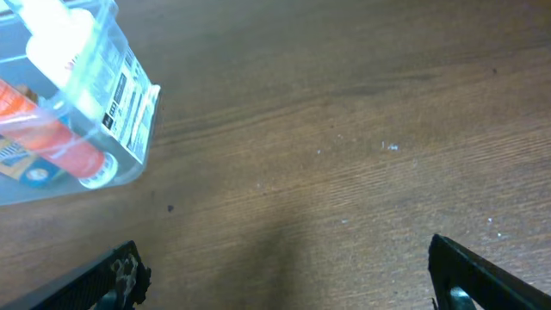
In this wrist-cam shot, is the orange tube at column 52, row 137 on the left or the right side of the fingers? Easy: left.
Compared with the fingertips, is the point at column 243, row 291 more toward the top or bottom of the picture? The point at column 243, row 291 is closer to the bottom edge than the fingertips.
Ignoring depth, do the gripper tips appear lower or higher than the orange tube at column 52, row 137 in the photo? In the photo, the gripper tips appear lower than the orange tube at column 52, row 137.
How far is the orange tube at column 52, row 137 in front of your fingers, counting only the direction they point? 96 millimeters from the fingertips.
